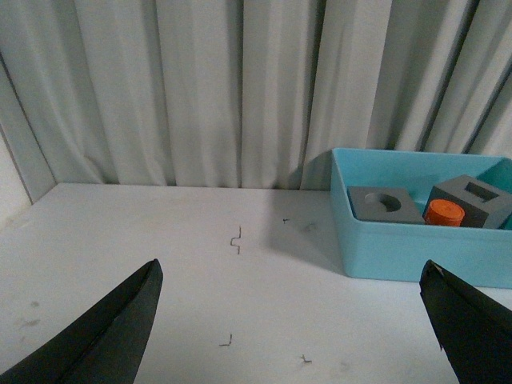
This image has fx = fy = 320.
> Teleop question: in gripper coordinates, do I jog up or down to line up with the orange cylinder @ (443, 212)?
Down
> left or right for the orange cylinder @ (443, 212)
Right
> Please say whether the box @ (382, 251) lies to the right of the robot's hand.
Yes
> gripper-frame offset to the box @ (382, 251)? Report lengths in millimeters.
157 mm right, then 201 mm down, then 247 mm forward
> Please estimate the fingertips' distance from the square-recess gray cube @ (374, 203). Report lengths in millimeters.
Around 409 mm
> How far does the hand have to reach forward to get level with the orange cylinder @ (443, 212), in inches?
Around 12.3 in
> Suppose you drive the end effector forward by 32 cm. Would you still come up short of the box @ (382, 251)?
No
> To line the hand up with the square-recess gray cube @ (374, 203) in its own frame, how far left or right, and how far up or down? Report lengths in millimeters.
168 mm right, then 177 mm down
